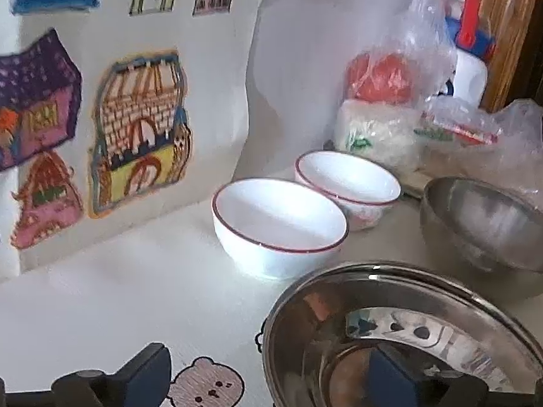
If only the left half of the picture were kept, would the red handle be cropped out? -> yes
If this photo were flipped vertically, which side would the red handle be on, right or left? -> right
